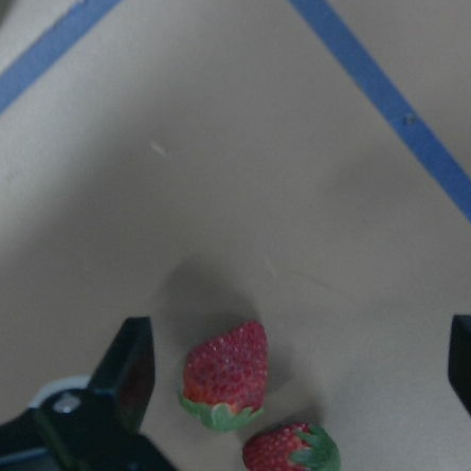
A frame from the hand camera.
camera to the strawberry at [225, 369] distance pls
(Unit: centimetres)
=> 17.1
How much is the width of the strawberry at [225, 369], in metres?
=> 0.029
